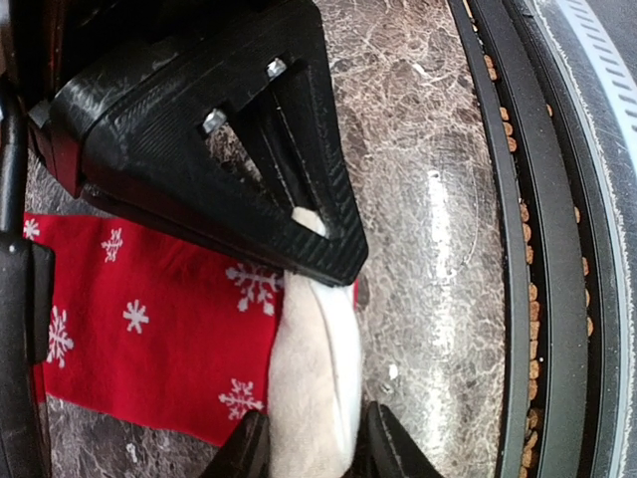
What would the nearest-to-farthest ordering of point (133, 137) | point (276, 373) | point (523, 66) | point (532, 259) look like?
point (133, 137) → point (276, 373) → point (532, 259) → point (523, 66)

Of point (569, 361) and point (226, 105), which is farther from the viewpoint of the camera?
point (569, 361)

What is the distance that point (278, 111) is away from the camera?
8.6 cm

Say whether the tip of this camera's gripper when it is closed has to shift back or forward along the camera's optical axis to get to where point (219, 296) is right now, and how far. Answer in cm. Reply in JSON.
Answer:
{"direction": "forward", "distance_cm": 2.2}

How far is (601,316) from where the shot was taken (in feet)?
0.340

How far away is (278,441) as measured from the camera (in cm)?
8.5

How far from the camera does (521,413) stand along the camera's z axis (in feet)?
0.317

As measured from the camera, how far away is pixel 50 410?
110 millimetres

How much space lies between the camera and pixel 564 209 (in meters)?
0.117

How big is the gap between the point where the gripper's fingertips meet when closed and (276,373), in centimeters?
1.8

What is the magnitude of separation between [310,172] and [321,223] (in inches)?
0.56

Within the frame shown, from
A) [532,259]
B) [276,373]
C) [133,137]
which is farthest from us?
[532,259]

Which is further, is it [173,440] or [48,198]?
[48,198]

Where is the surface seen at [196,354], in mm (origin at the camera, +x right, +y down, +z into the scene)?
(-38, 38, 107)

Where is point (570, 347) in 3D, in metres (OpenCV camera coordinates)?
(0.100, 0.041, 0.101)

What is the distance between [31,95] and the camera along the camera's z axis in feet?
0.159

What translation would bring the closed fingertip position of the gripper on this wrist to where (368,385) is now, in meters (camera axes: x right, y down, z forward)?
(0.017, -0.003, 0.016)

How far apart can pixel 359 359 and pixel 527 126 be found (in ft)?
0.419

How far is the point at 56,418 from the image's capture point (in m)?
0.109

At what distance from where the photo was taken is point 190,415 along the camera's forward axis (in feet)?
0.332

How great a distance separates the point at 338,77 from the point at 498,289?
4.48 inches

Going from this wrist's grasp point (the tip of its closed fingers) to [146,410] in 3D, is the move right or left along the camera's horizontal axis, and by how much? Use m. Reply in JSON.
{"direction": "left", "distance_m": 0.061}

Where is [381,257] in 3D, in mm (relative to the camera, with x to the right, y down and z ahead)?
(25, 6, 119)

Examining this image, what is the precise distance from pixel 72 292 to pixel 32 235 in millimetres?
50

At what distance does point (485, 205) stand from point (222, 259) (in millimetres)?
101

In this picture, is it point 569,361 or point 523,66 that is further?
point 523,66

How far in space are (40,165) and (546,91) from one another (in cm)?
28.2
